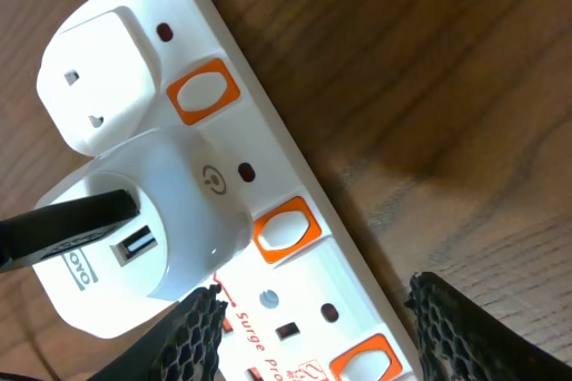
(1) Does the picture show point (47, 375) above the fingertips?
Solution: no
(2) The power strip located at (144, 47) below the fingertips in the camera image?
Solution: no
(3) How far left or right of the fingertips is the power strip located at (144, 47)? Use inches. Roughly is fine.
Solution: left 2 inches
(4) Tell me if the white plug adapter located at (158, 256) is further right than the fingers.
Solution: no
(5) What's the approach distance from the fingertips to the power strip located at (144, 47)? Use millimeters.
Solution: roughly 54 millimeters
